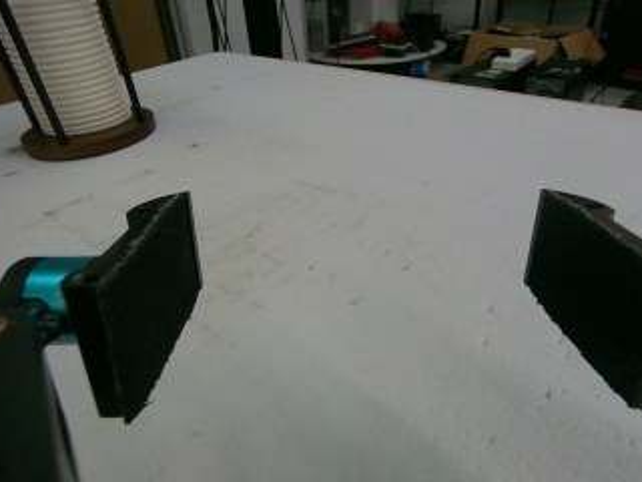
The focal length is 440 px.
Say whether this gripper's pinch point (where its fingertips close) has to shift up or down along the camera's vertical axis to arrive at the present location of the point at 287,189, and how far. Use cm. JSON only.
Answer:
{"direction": "up", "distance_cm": 3.9}

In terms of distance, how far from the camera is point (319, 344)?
0.555 feet

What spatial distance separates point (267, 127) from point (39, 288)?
1.024 feet

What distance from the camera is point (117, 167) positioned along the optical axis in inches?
12.80

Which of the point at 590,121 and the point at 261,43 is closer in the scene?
the point at 590,121

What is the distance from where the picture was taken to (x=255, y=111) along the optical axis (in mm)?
411

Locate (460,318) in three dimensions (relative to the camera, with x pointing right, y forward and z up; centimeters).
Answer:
(5.6, 17.4, -3.1)

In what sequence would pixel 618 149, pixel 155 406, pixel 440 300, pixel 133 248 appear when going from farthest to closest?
pixel 618 149, pixel 440 300, pixel 155 406, pixel 133 248

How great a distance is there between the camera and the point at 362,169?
293 millimetres

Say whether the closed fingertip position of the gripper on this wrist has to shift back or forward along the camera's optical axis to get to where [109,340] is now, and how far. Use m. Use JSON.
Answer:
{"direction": "back", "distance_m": 0.043}

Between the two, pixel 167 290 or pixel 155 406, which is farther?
pixel 155 406

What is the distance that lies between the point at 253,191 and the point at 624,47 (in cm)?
246.0

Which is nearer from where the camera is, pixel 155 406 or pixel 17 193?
pixel 155 406

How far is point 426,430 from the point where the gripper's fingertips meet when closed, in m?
0.063

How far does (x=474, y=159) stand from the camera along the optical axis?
0.291 metres

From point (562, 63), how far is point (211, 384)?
1.809 m

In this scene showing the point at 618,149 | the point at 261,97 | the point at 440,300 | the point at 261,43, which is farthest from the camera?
the point at 261,43

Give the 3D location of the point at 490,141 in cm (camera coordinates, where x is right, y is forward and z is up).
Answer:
(12.3, 31.4, 7.2)

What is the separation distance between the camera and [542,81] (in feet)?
4.816

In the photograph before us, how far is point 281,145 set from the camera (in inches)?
13.22

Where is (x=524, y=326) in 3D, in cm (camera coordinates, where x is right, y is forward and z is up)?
(8.0, 16.9, -3.3)

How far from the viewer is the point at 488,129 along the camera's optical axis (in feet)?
1.093

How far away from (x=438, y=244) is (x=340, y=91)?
277 millimetres

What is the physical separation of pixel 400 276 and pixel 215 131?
0.795 ft

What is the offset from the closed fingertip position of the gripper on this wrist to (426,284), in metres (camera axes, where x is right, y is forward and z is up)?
(0.036, 0.081, -0.013)

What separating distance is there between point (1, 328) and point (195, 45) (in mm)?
2017

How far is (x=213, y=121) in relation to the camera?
0.394 metres
